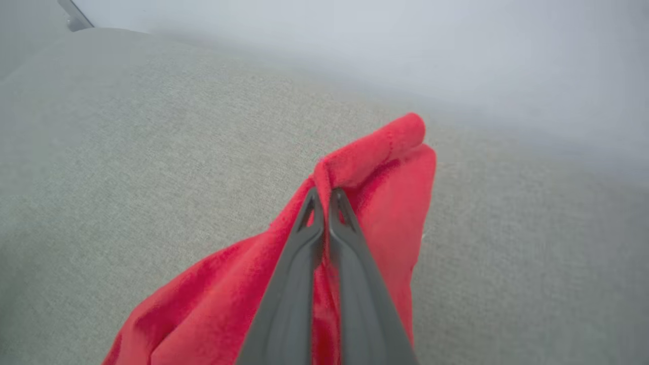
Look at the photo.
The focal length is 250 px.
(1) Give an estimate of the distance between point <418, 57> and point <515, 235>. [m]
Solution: 0.285 meters.
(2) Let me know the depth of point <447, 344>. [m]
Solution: 0.174 meters.
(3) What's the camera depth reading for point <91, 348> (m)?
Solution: 0.186 meters.
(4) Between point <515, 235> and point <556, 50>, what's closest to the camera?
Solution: Point <515, 235>.
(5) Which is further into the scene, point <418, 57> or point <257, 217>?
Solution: Point <418, 57>.
